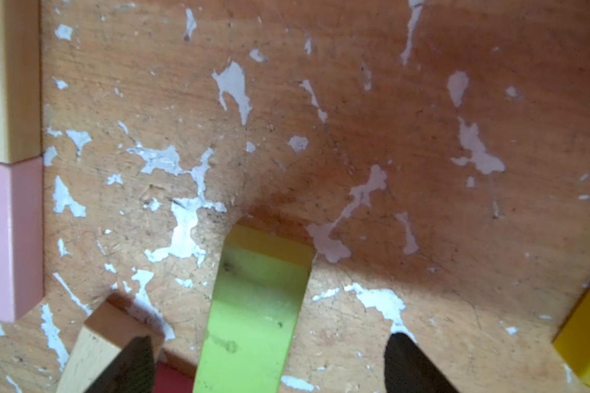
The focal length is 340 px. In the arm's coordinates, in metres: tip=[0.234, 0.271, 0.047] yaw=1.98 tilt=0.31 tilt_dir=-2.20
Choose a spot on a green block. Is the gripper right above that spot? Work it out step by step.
Green block: at (266, 264)
Spot straight below the gripper: (283, 310)
Error right in the picture ~ -0.006 m
Error up in the picture ~ 0.014 m
Picture right, in the arm's axes = (cos(yaw), sin(yaw)) = (cos(1.98), sin(1.98)) = (-0.398, 0.917)
Picture up, in the arm's axes = (-sin(yaw), cos(yaw)) = (-0.917, -0.398)
Move = error right * picture right + error up * picture up = -0.006 * (-0.398, 0.917) + 0.014 * (-0.917, -0.398) = (-0.010, -0.011) m
Goal = tip + move = (0.234, 0.271) + (-0.010, -0.011) = (0.224, 0.260) m
Distance to move = sqrt((-0.010)**2 + (-0.011)**2) = 0.015 m
Lined up (within 0.02 m)? 0.015 < 0.02, so yes
